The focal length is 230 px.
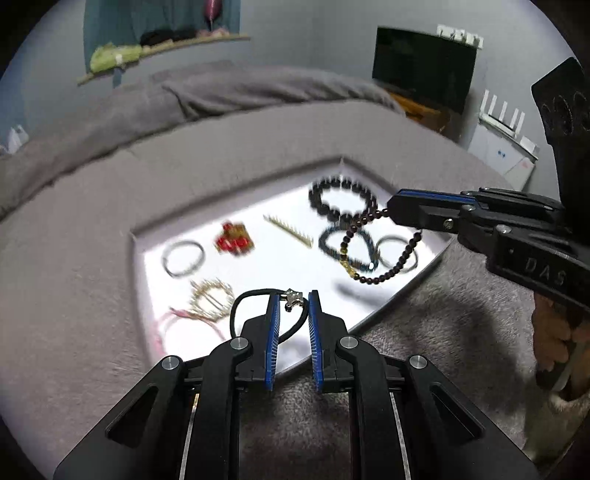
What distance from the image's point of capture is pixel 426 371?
59 mm

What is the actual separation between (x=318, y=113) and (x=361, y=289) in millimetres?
518

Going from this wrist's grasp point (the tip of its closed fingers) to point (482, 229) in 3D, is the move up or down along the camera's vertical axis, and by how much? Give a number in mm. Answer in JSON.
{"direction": "up", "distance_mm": 41}

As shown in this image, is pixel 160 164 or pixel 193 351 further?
pixel 160 164

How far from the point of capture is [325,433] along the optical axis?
11.5 centimetres

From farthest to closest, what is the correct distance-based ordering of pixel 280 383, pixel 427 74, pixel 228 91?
pixel 427 74 → pixel 228 91 → pixel 280 383

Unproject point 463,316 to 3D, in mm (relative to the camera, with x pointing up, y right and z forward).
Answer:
(-72, 165, 170)

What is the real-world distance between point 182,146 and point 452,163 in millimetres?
578

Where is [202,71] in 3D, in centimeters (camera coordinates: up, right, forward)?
(79.3, -42.9, 75.8)

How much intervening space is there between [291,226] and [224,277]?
0.301 feet

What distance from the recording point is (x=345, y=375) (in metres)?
0.066

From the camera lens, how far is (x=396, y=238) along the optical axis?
24.0 centimetres

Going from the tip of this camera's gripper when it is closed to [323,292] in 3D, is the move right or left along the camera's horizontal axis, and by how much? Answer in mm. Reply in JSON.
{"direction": "right", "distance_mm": 25}

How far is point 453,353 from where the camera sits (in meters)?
0.147

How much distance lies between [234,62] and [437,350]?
134.7 cm

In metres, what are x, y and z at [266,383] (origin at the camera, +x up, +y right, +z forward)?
(-0.046, -0.010, 0.065)

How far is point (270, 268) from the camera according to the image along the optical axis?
21.2 cm

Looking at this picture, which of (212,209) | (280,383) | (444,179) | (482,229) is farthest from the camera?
(444,179)

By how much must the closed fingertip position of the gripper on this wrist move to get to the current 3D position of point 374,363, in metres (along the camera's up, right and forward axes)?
(-0.006, 0.027, -0.064)

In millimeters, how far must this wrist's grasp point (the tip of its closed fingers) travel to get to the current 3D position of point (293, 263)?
87

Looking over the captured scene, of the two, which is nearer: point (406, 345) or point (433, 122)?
point (406, 345)

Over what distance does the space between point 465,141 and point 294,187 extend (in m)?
1.278

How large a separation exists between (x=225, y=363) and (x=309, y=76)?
77.2 cm

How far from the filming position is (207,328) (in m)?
0.169

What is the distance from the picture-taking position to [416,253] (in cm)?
22.5

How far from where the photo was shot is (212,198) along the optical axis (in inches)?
9.27

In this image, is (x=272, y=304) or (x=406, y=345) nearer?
(x=272, y=304)
